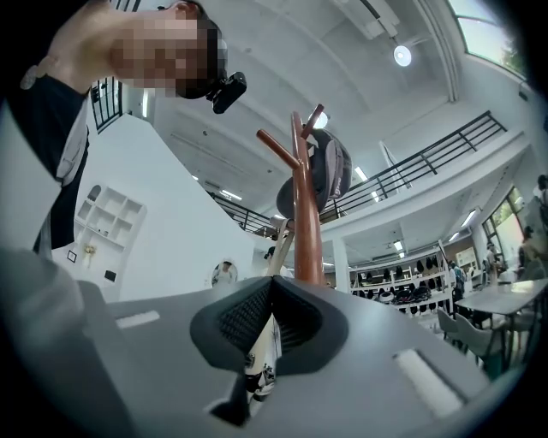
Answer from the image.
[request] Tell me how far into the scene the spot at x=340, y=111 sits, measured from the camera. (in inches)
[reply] 103.2 in.
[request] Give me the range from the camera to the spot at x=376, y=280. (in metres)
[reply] About 2.203 m.
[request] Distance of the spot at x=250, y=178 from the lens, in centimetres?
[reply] Roughly 524.9 cm from the viewpoint.
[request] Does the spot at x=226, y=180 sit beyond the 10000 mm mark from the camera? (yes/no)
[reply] no
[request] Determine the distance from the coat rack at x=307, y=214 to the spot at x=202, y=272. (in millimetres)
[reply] About 1802 mm apart.
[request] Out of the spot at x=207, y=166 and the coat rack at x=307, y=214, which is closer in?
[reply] Should be the coat rack at x=307, y=214.
